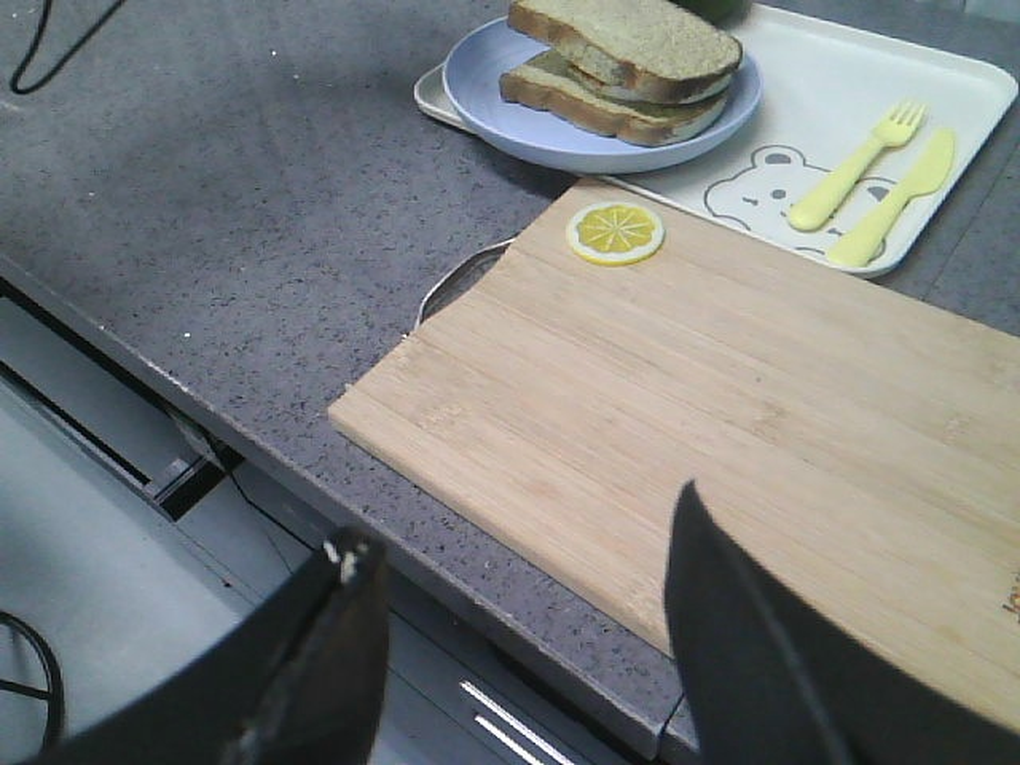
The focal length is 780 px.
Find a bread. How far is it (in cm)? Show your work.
Location: (539, 83)
Edge pixels: (505, 75), (707, 125)
Span in pixels = √((707 - 505)² + (125 - 75)²) = 208 px
True span ≈ 15.0 cm
Depth = focal length × true span / span in pixels = 780 × 15.0 / 208 = 56.2 cm
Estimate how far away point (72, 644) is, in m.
1.214
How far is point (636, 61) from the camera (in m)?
0.507
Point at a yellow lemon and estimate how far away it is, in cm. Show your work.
Location: (611, 231)
Edge pixels: (566, 233), (663, 233)
Span in pixels = 663 - 566 = 97 px
True span ≈ 5.8 cm
Depth = focal length × true span / span in pixels = 780 × 5.8 / 97 = 46.6 cm
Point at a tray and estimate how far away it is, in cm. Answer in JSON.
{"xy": [834, 75], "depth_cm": 59.3}
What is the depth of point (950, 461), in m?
0.356
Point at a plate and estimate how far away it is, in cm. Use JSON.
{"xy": [475, 70], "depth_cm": 59.0}
